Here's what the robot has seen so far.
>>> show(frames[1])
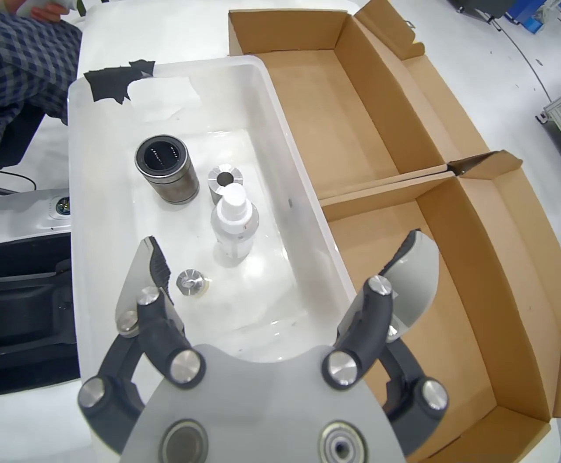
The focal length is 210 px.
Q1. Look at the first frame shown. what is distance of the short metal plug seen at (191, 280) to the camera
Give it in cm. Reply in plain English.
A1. The camera is 19.4cm from the short metal plug seen at (191, 280).

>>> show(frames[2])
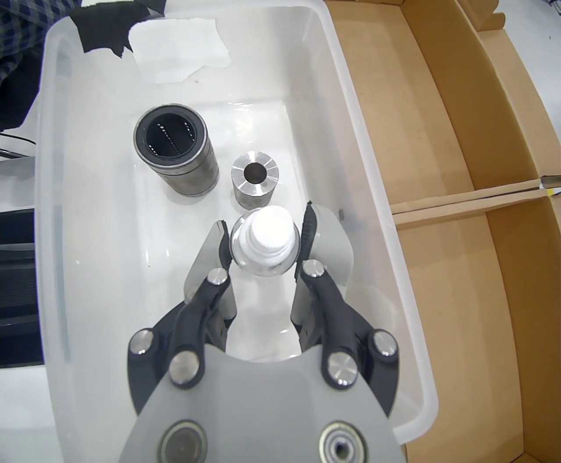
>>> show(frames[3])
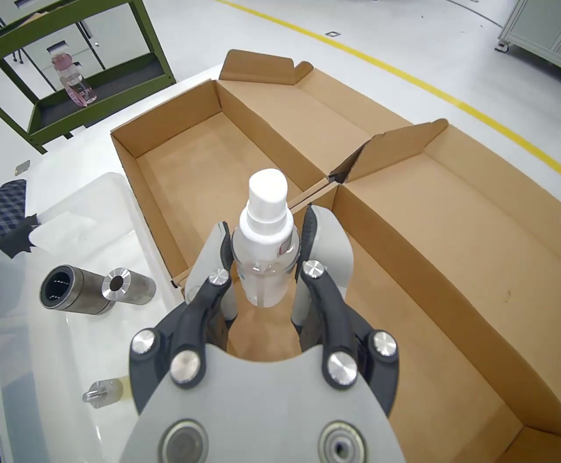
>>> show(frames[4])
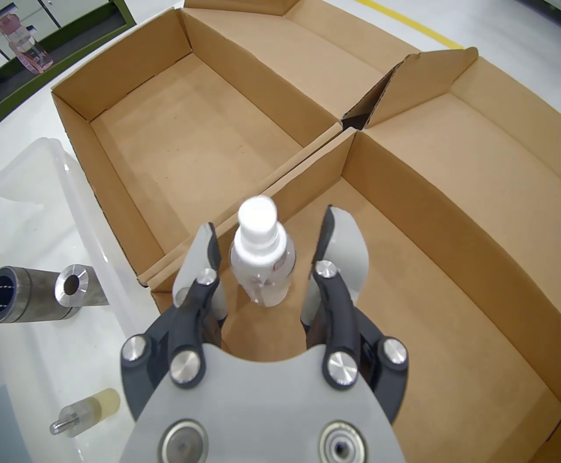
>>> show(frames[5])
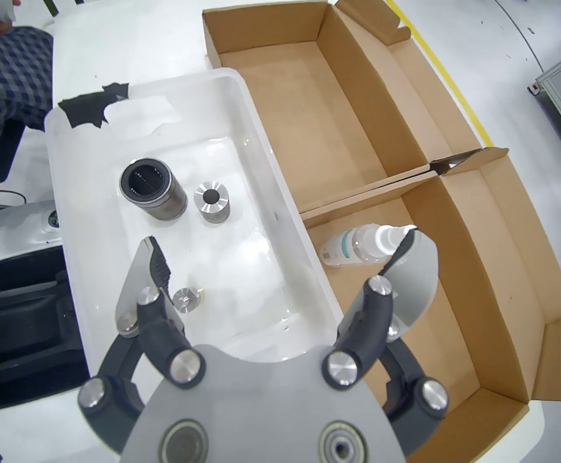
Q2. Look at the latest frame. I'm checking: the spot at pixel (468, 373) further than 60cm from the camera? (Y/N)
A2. N

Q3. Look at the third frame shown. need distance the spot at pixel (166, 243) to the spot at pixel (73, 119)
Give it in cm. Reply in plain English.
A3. Around 96.8cm.

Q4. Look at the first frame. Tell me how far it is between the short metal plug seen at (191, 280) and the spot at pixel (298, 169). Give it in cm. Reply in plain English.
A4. Straight line: 14.1cm.

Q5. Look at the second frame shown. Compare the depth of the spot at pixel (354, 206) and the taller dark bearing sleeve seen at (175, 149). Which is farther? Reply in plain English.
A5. The taller dark bearing sleeve seen at (175, 149).

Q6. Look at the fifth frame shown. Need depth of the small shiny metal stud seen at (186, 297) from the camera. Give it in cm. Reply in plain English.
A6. About 20.6cm.

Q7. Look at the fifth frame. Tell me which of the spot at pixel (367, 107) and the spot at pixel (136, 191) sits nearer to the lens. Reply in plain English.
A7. The spot at pixel (136, 191).

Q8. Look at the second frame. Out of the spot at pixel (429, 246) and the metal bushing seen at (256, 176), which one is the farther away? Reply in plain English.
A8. the spot at pixel (429, 246)

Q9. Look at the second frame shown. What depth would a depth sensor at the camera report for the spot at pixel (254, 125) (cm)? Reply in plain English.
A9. It's roughly 22.8cm from the lens.

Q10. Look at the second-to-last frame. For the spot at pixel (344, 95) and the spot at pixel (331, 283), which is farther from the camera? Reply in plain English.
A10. Looks like the spot at pixel (344, 95).

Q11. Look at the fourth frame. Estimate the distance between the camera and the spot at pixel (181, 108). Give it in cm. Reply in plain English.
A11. Close to 29.3cm.

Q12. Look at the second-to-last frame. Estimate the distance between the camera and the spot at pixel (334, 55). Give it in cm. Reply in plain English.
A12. 29.3cm, roughly.

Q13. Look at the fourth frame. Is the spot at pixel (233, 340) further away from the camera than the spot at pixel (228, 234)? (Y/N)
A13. Y

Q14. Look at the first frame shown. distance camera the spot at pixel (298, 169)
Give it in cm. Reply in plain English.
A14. About 19.1cm.

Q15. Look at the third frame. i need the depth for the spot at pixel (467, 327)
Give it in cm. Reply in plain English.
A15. 18.5cm, roughly.

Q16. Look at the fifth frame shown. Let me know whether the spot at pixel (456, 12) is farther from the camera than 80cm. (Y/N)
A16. Y

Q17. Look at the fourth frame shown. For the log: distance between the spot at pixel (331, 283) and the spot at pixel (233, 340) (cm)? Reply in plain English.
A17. That's roughly 14.8cm.

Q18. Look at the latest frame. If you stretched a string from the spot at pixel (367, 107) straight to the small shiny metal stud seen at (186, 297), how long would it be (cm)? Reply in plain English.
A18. About 36.5cm apart.

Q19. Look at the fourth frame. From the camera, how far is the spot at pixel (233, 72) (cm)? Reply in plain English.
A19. Somewhere near 27.0cm.

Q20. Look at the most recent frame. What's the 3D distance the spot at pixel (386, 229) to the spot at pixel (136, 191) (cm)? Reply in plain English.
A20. Somewhere around 24.8cm.

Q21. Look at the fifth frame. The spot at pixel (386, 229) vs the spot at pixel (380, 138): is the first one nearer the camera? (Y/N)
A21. Y

